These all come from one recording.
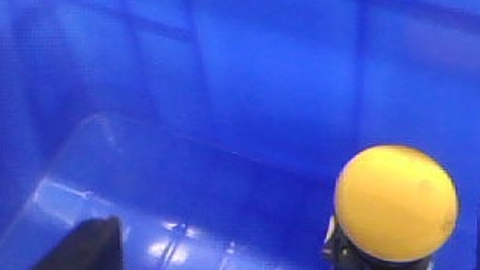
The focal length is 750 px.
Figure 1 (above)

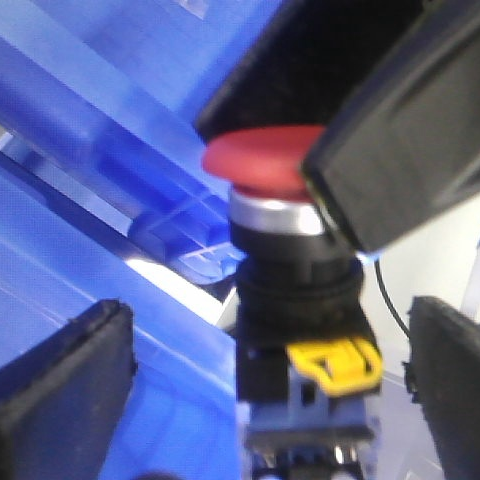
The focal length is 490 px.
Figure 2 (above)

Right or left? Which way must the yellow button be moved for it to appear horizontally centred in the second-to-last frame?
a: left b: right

a

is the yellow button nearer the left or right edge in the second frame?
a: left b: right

b

